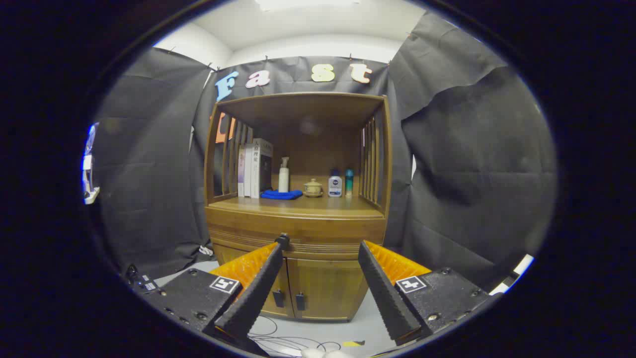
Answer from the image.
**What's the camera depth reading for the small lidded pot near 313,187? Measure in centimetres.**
It's roughly 70.6 cm from the lens.

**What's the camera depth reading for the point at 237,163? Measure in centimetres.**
It's roughly 61.8 cm from the lens.

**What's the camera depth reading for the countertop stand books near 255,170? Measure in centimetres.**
It's roughly 62.1 cm from the lens.

